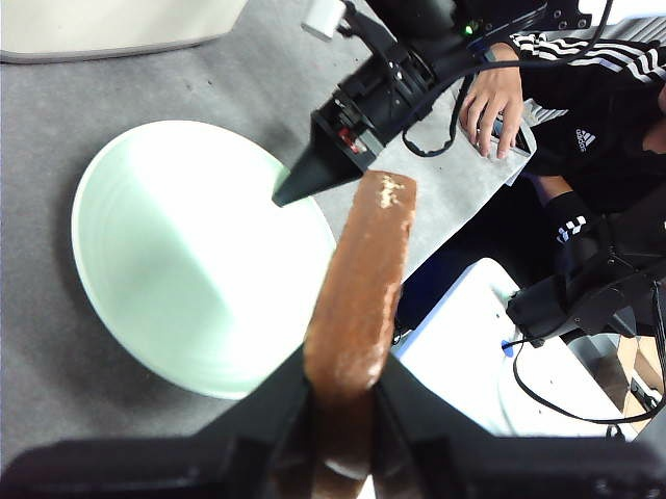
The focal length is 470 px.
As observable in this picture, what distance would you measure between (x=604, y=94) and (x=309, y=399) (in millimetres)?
967

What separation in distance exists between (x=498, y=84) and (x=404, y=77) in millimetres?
413

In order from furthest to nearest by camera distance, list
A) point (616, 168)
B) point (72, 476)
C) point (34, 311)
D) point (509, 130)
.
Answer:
1. point (616, 168)
2. point (509, 130)
3. point (34, 311)
4. point (72, 476)

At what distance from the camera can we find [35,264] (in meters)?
0.28

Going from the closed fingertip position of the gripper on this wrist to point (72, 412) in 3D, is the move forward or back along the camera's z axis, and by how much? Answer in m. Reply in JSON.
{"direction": "forward", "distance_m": 0.120}

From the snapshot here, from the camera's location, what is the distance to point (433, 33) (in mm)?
322

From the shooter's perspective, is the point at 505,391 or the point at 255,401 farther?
the point at 505,391

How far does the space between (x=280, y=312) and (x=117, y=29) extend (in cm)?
23.5

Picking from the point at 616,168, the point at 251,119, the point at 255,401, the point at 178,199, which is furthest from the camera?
the point at 616,168

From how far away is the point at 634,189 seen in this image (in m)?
0.89

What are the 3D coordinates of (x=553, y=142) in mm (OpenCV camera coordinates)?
(424, -215, 948)

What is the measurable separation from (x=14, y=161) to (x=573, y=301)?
18.60 inches

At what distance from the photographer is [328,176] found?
14.41 inches

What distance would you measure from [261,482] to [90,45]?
0.37 m

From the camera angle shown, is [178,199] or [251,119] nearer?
[178,199]

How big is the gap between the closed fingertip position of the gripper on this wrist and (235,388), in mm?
180

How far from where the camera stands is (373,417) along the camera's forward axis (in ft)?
0.33

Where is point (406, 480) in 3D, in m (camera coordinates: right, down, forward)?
(0.011, 0.038, 0.078)

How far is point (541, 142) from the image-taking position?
963 millimetres

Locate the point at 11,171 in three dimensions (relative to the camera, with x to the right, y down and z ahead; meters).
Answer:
(-0.202, -0.049, 0.291)

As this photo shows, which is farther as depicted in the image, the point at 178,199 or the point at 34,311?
the point at 178,199

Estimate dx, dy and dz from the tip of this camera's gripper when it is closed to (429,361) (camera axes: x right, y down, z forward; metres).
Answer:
(0.081, 0.075, 0.299)

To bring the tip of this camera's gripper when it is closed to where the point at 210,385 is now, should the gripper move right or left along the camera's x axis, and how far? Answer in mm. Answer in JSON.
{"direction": "left", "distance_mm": 77}

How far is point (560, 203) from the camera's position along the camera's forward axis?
3.121 feet

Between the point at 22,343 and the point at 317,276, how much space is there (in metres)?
0.20

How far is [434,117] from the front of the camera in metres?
0.67

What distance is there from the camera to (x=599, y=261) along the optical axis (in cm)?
42.7
